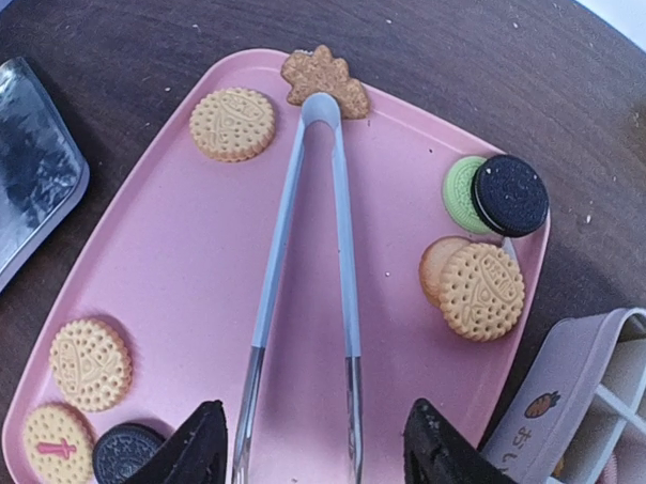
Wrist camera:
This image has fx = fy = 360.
(1) Scanning the photo from right to left, which object comes up first: the black cookie seen at x=509, y=192 or the round tan cookie seen at x=233, y=120?
Solution: the black cookie
(2) If a scanner bar swept this photo starting at its right side, which would it pass over sooner, the black cookie seen at x=509, y=192 or the round tan cookie seen at x=233, y=120?
Solution: the black cookie
(3) Sweeping upward from the bottom border of the picture, would the tan biscuit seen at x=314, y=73 be reached before the black cookie seen at x=509, y=192?
Solution: no
